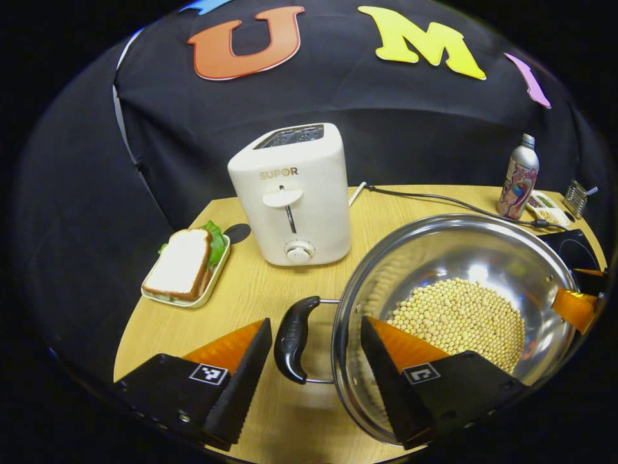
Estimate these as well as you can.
How far into the scene is the soybeans, counting from the camera?
Approximately 14.1 cm
Identify the one closer to the camera: pixel <441, 192> or the toaster.
The toaster
Can you see a wooden table? Answer yes or no.
Yes
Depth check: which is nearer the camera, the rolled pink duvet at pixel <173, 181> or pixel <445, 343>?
Not in view
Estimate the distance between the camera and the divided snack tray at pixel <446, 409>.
No divided snack tray in view
